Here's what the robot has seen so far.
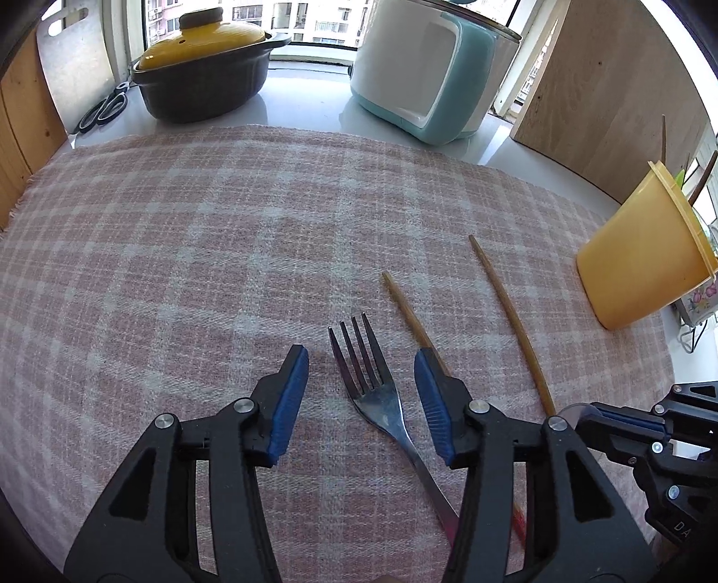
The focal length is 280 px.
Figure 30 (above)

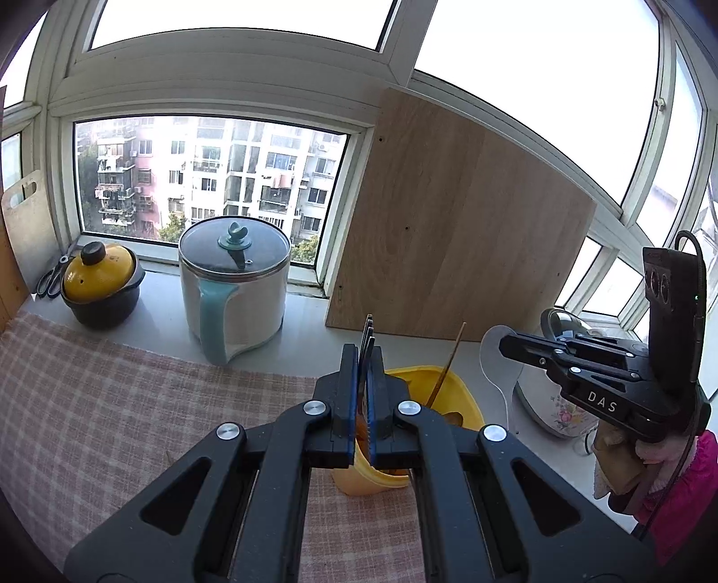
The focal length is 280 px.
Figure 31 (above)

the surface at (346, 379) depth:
9.3 centimetres
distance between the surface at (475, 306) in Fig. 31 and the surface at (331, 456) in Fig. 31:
52.3 centimetres
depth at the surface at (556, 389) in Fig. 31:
36.1 centimetres
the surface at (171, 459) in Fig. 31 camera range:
22.0 centimetres
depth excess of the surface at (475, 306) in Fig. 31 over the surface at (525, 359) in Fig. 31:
36.1 centimetres
